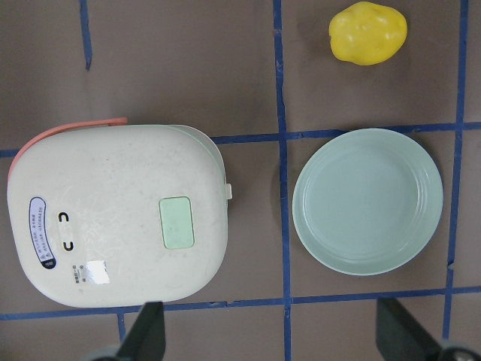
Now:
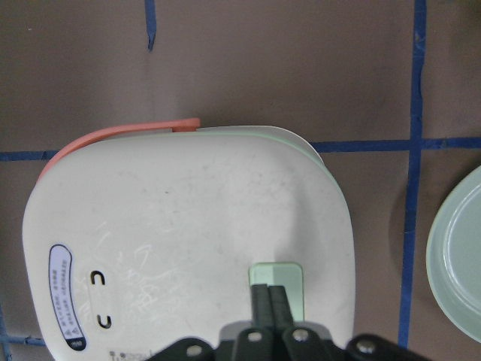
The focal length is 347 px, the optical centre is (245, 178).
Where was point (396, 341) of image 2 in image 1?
[282, 277]
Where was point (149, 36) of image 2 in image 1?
[87, 59]
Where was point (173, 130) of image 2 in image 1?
[109, 125]
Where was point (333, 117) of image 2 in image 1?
[226, 119]
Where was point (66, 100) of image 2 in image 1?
[17, 108]
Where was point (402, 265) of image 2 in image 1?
[281, 222]
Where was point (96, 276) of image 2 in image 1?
[62, 216]
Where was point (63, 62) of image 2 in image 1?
[14, 78]
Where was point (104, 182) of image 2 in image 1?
[67, 155]
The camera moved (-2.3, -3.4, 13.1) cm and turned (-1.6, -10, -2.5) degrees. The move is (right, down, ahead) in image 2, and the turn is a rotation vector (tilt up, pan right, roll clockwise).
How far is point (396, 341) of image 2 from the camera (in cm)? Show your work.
Same point in image 1: (282, 277)
Lens distortion: small
Corrected for the turn = (282, 277) rotated by (1.6, 10, 2.5) degrees = (340, 273)
Parallax in y = 273 − 341 = -68 px
Pixels from centre = 273 − 178 = 95 px
Depth = (focal length × move down − pixels from centre × move ahead) ÷ parallax = (347 × (-3.4) − 95 × 13.1) ÷ (-68) = (-1179.8 − 1244.5) ÷ (-68) = -2424.3 ÷ (-68) = 35.7 cm
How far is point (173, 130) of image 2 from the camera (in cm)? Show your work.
Same point in image 1: (109, 125)
Lens distortion: small
Corrected for the turn = (109, 125) rotated by (1.6, 10, 2.5) degrees = (177, 114)
Parallax in y = 114 − 130 = -16 px
Pixels from centre = 114 − 178 = -64 px
Depth = (focal length × move down − pixels from centre × move ahead) ÷ parallax = (347 × (-3.4) − (-64) × 13.1) ÷ (-16) = (-1179.8 − (-838.4)) ÷ (-16) = -341.4 ÷ (-16) = 21.3 cm
